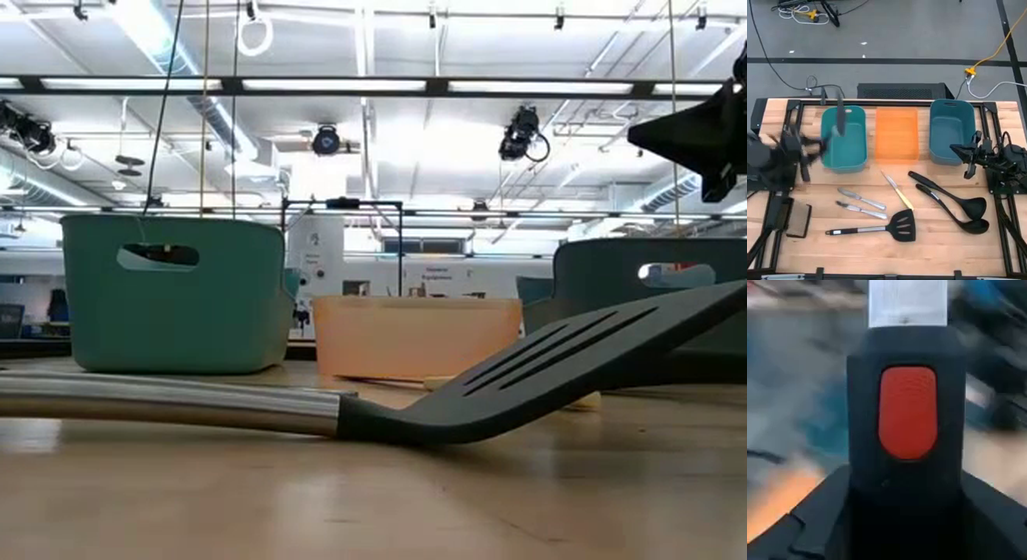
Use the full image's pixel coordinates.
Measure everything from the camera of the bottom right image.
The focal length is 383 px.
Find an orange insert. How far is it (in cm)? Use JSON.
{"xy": [906, 411], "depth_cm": 8.4}
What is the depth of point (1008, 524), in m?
0.069
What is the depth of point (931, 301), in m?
0.105
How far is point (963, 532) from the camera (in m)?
0.084
